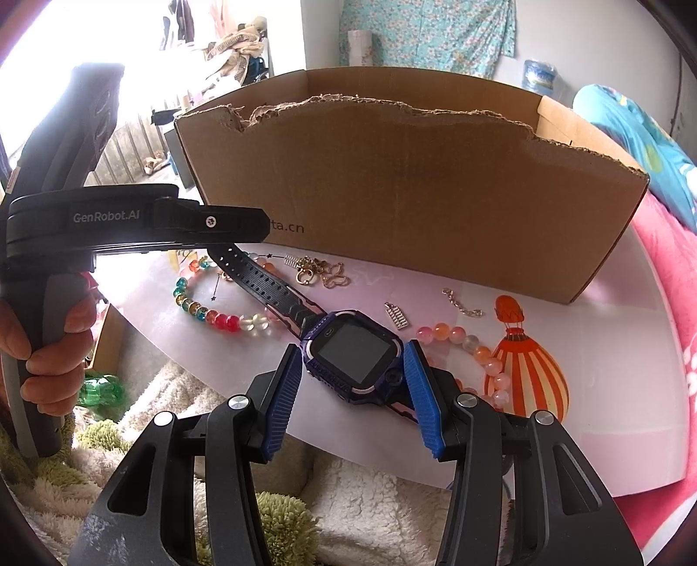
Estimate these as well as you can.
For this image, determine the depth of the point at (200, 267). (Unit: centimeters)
about 21 cm
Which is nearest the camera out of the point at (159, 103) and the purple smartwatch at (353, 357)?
the purple smartwatch at (353, 357)
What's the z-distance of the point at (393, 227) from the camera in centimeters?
about 17 cm
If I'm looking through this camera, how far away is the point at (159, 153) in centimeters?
about 160 cm
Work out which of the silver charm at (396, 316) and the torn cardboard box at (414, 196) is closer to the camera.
the torn cardboard box
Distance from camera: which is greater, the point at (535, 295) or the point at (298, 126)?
the point at (535, 295)
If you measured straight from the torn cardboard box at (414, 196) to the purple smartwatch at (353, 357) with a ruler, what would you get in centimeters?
about 10 cm
